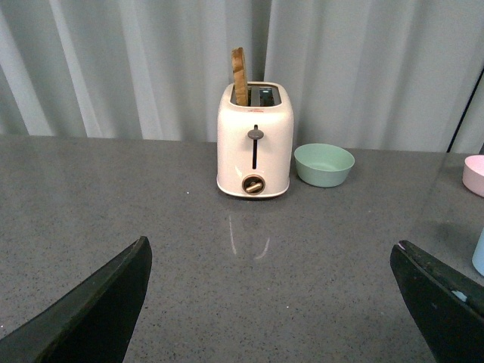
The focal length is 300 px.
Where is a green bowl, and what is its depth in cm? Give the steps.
Pixel: (318, 173)
Endpoints: (296, 165), (352, 165)
Span in the image = 352 - 296 = 56 px
Physical span: about 11.3 cm
Depth = focal length * physical span / span in the image = 300 * 11.3 / 56 = 60.5 cm
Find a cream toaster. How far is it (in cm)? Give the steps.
Pixel: (254, 132)
Endpoints: (217, 139), (292, 139)
Span in the image = 292 - 217 = 75 px
Physical span: about 12.2 cm
Depth = focal length * physical span / span in the image = 300 * 12.2 / 75 = 48.8 cm
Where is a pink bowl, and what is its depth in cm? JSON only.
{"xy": [473, 177], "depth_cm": 58.2}
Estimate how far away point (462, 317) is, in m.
0.072
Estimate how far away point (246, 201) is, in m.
0.553
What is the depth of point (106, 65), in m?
0.692
